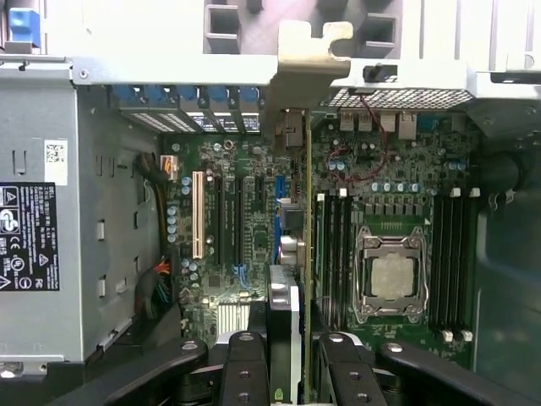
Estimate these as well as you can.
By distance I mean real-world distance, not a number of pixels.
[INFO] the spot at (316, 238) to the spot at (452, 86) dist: 19.1 centimeters
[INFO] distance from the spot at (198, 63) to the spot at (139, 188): 14.3 centimeters
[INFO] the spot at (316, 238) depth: 34.1 centimeters
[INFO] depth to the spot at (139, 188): 29.0 centimeters
